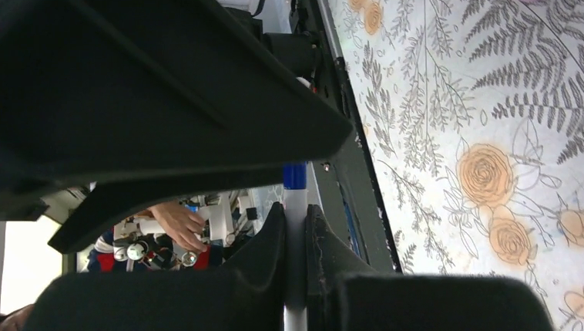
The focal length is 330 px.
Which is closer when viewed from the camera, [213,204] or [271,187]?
[271,187]

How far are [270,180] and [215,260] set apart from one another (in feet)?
3.207

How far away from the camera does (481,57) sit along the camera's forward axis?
0.198m

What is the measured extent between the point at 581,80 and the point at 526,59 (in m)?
0.030

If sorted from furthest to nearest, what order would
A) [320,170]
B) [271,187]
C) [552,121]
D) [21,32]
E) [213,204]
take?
[213,204] → [271,187] → [320,170] → [552,121] → [21,32]

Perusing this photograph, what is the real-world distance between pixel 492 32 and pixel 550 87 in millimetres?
49

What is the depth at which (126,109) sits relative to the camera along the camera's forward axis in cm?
8.7

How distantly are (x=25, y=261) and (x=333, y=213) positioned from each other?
2967mm

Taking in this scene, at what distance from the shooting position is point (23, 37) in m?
0.075

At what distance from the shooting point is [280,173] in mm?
172

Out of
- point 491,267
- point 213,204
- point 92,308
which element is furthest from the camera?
point 213,204

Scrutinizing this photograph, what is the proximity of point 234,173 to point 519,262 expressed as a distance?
16.9 cm

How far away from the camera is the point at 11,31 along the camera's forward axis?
7.2 cm

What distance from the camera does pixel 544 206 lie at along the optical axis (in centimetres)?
17.1

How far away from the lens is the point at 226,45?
0.093m

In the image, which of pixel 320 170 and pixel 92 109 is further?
pixel 320 170

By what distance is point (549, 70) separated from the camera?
162mm

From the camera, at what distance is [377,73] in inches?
11.85

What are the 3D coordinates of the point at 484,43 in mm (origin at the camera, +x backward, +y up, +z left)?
(-195, 73, -116)

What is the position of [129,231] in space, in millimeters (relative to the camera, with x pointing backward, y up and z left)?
(-996, -196, 480)

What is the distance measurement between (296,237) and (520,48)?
166 millimetres

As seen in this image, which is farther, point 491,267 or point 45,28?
point 491,267

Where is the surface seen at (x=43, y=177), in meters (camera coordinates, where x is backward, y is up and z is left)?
(-0.075, -0.003, 0.055)
